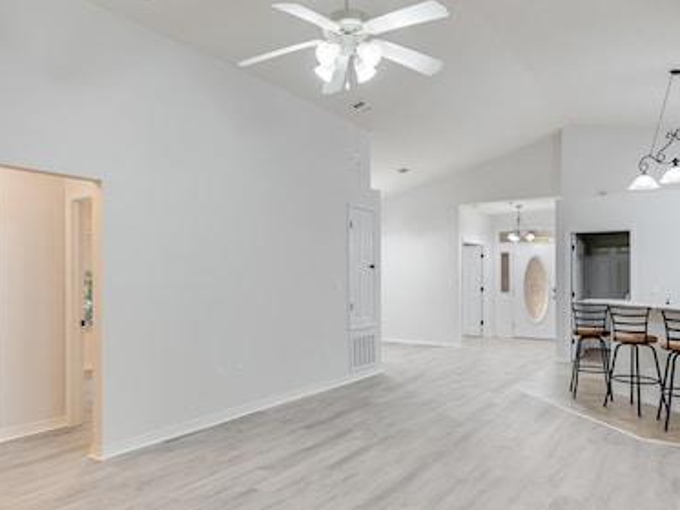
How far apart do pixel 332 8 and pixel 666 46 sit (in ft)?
9.98

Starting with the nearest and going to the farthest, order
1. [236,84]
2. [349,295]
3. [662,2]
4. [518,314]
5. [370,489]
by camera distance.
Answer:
[370,489] → [662,2] → [236,84] → [349,295] → [518,314]

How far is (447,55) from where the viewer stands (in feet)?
18.1

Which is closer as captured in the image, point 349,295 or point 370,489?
point 370,489

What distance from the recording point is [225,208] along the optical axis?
5298 millimetres

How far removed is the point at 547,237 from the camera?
1193cm

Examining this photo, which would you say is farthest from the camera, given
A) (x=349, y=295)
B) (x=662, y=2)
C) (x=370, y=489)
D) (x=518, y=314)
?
(x=518, y=314)

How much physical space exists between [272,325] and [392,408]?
152 cm

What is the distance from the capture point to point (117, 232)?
14.1ft

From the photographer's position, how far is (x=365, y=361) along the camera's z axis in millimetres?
7497

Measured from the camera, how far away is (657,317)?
19.1ft

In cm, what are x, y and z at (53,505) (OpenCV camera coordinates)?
(-172, 151, 326)

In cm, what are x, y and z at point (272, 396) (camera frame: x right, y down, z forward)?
(-72, 149, 584)

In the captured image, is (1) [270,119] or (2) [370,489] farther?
(1) [270,119]

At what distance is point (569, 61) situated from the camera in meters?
5.88

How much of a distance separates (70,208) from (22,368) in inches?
58.8

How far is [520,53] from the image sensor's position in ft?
18.9

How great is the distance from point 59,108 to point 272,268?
8.68ft

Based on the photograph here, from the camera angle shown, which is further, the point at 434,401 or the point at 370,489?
the point at 434,401

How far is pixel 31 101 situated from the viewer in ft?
12.2

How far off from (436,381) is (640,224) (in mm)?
3695

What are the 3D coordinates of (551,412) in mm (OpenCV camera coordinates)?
(2081, 1565, 5617)

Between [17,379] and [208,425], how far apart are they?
170 cm
